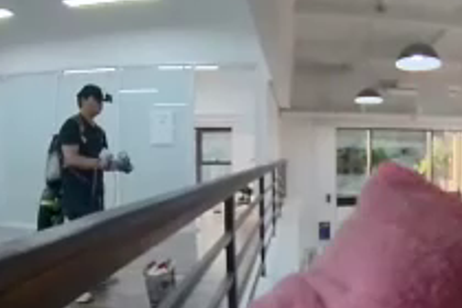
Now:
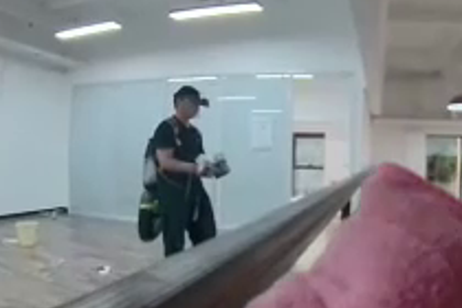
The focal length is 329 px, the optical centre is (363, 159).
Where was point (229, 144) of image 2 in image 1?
[129, 139]
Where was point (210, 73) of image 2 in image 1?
[108, 65]
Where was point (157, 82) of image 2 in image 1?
[52, 75]
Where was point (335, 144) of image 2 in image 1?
[242, 138]
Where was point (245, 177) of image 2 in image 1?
[146, 174]
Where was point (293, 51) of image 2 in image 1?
[195, 42]
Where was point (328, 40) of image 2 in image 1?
[232, 31]
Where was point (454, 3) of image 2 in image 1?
out of view
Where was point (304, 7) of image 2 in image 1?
out of view
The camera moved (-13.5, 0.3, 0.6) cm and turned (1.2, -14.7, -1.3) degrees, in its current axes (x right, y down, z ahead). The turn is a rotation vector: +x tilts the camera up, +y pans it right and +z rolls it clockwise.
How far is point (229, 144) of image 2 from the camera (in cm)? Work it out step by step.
In image 1: (129, 139)
Lens distortion: too large to triangulate
Depth by eye ≈ 454.2 cm
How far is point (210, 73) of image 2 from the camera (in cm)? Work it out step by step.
In image 1: (108, 65)
Lens distortion: too large to triangulate
Depth by eye ≈ 462.0 cm
